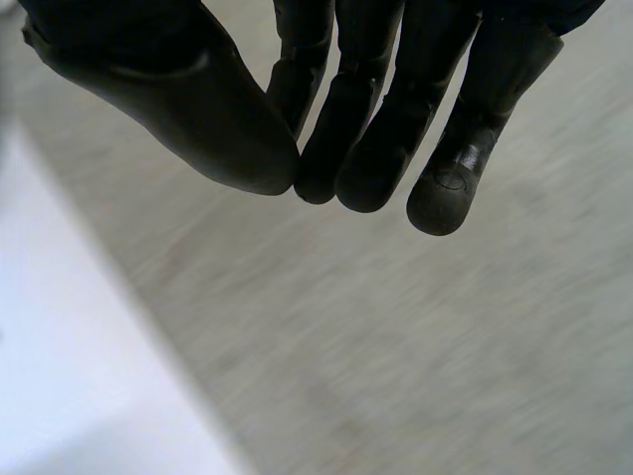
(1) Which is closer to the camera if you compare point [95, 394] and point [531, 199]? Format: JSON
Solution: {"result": "point [95, 394]"}
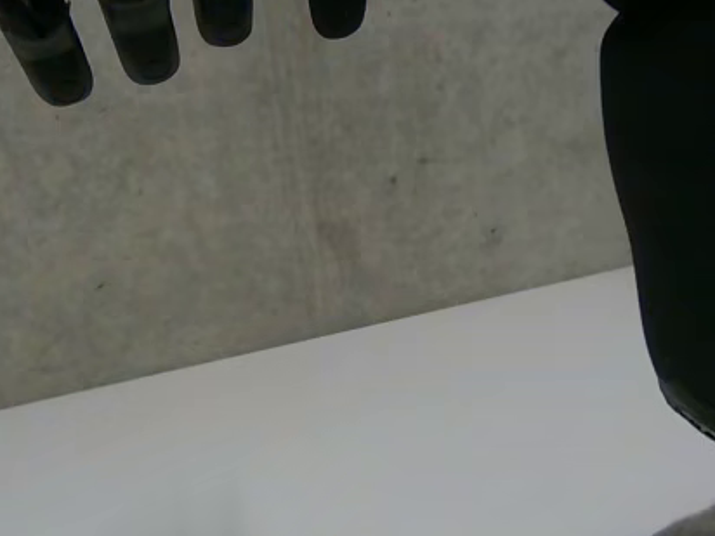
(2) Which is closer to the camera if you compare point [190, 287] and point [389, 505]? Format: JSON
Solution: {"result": "point [389, 505]"}
